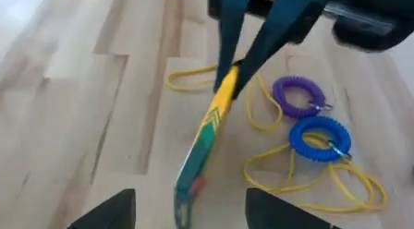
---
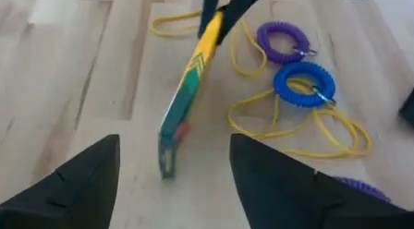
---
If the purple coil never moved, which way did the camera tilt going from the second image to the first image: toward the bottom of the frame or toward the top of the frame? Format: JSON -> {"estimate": "toward the top of the frame"}
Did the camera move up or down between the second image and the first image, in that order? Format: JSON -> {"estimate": "up"}
